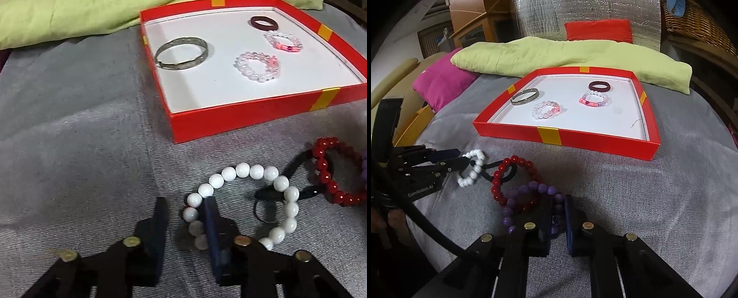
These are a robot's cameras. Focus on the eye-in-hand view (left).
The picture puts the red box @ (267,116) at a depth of 15.3 cm.
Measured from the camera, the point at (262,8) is 30.4 cm away.
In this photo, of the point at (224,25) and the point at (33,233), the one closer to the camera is the point at (33,233).
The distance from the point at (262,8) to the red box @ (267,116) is 30.2 cm.
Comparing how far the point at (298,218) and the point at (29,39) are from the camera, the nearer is the point at (298,218).
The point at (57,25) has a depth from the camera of 25.5 cm.
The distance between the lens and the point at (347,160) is 13.0 cm.
